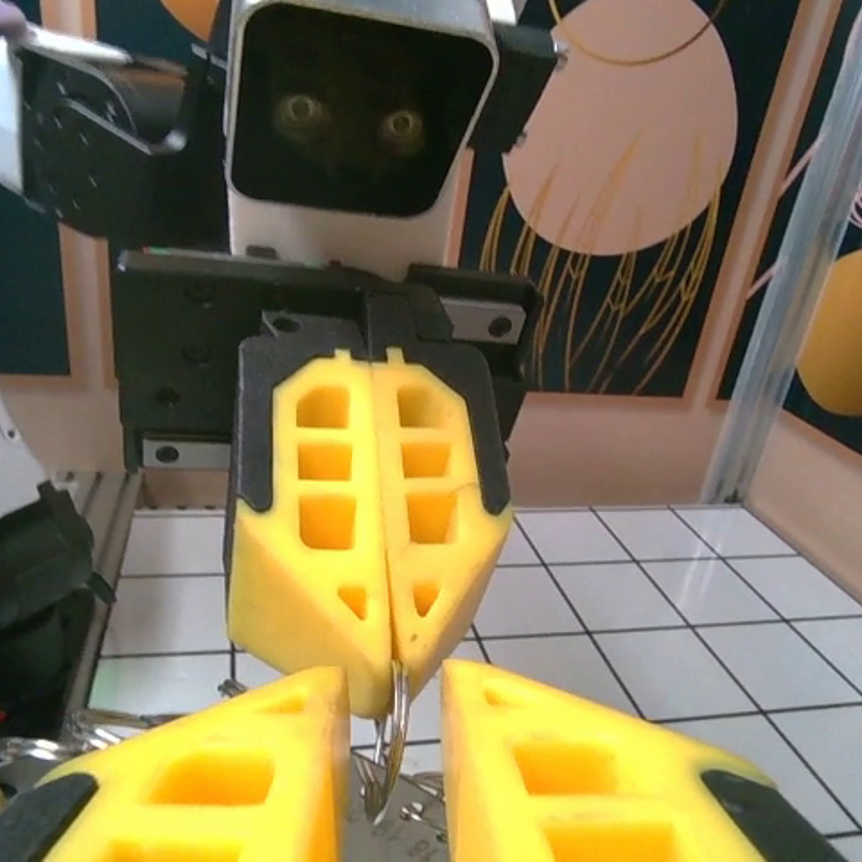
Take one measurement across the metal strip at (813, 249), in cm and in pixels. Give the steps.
Physical size ~ 5.7 cm
Endpoints: (783, 239), (834, 257)
Apparent size = sqrt((834 - 783)**2 + (257 - 239)**2) = 54 px
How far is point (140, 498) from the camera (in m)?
0.761
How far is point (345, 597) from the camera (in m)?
0.117
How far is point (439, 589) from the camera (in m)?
0.120
